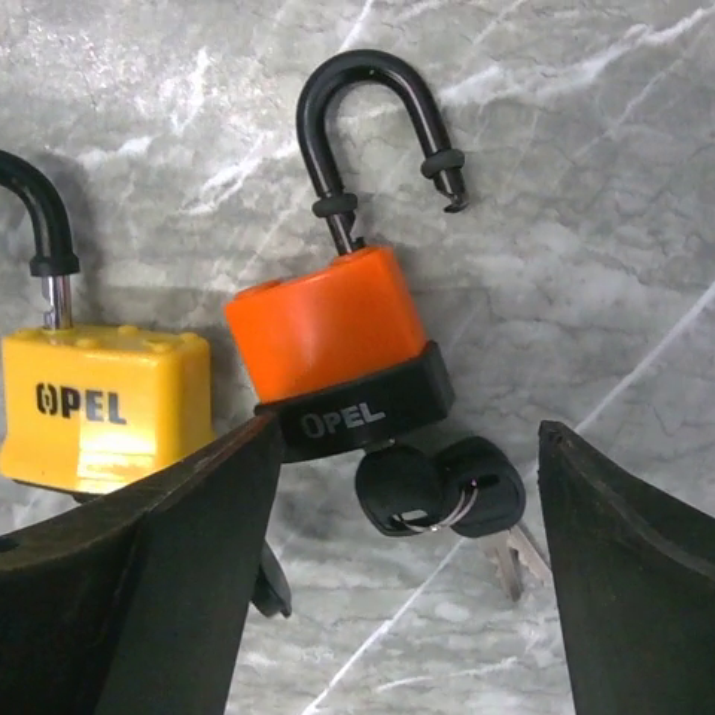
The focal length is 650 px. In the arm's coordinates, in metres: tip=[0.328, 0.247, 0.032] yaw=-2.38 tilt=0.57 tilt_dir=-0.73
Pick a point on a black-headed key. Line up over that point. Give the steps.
Black-headed key: at (435, 490)
Going straight down, the gripper lands at: (404, 430)
Error right in the picture ≈ 0.007 m
Error up in the picture ≈ -0.018 m
Picture right, in the arm's axes = (cos(yaw), sin(yaw)) = (cos(-2.38), sin(-2.38)) = (-0.724, -0.690)
Picture up, in the arm's axes = (-sin(yaw), cos(yaw)) = (0.690, -0.724)
Move = error right × picture right + error up × picture up = 0.007 × (-0.724, -0.690) + (-0.018) × (0.690, -0.724) = (-0.017, 0.008) m
Goal = tip + move = (0.328, 0.247) + (-0.017, 0.008) = (0.311, 0.255) m
Distance to move = √((-0.017)² + 0.008²) = 0.019 m
Lined up already (within 0.02 m)? 0.019 < 0.02, so yes
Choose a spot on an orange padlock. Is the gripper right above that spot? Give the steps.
Orange padlock: at (329, 331)
Going straight down, the gripper lands at: (404, 430)
Error right in the picture ≈ -0.017 m
Error up in the picture ≈ 0.023 m
Picture right, in the arm's axes = (cos(yaw), sin(yaw)) = (cos(-2.38), sin(-2.38)) = (-0.724, -0.690)
Picture up, in the arm's axes = (-sin(yaw), cos(yaw)) = (0.690, -0.724)
Move = error right × picture right + error up × picture up = -0.017 × (-0.724, -0.690) + 0.023 × (0.690, -0.724) = (0.028, -0.005) m
Goal = tip + move = (0.328, 0.247) + (0.028, -0.005) = (0.356, 0.242) m
Distance to move = √(0.028² + (-0.005)²) = 0.028 m
Lined up (within 0.02 m)? 0.028 ≥ 0.02, so no
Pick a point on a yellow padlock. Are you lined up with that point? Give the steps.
Yellow padlock: at (103, 405)
Going straight down, the gripper lands at: (404, 430)
Error right in the picture ≈ -0.067 m
Error up in the picture ≈ 0.008 m
Picture right, in the arm's axes = (cos(yaw), sin(yaw)) = (cos(-2.38), sin(-2.38)) = (-0.724, -0.690)
Picture up, in the arm's axes = (-sin(yaw), cos(yaw)) = (0.690, -0.724)
Move = error right × picture right + error up × picture up = -0.067 × (-0.724, -0.690) + 0.008 × (0.690, -0.724) = (0.054, 0.040) m
Goal = tip + move = (0.328, 0.247) + (0.054, 0.040) = (0.382, 0.287) m
Distance to move = √(0.054² + 0.040²) = 0.067 m
Lined up (within 0.02 m)? 0.067 ≥ 0.02, so no
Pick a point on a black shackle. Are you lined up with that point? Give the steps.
Black shackle: at (371, 66)
Going straight down, the gripper lands at: (404, 430)
Error right in the picture ≈ -0.008 m
Error up in the picture ≈ 0.080 m
Picture right, in the arm's axes = (cos(yaw), sin(yaw)) = (cos(-2.38), sin(-2.38)) = (-0.724, -0.690)
Picture up, in the arm's axes = (-sin(yaw), cos(yaw)) = (0.690, -0.724)
Move = error right × picture right + error up × picture up = -0.008 × (-0.724, -0.690) + 0.080 × (0.690, -0.724) = (0.061, -0.052) m
Goal = tip + move = (0.328, 0.247) + (0.061, -0.052) = (0.389, 0.195) m
Distance to move = √(0.061² + (-0.052)²) = 0.080 m
Lined up (within 0.02 m)? 0.080 ≥ 0.02, so no
